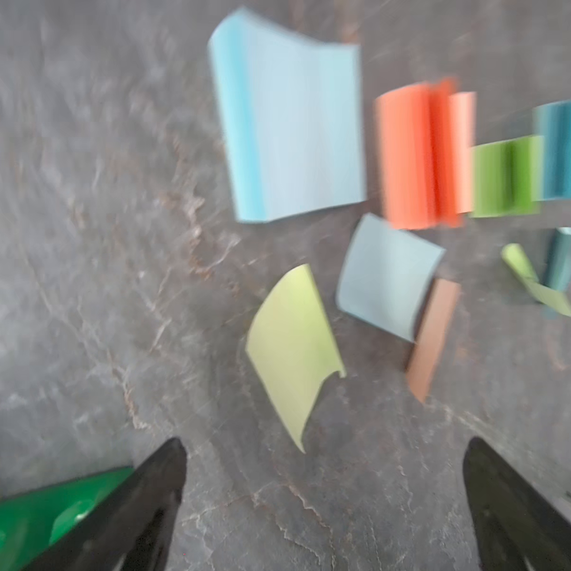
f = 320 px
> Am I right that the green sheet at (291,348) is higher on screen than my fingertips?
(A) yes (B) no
A
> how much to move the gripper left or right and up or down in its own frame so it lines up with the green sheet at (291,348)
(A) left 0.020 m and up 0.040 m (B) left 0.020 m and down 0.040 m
B
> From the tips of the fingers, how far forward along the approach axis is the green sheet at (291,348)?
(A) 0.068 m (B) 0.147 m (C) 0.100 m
C
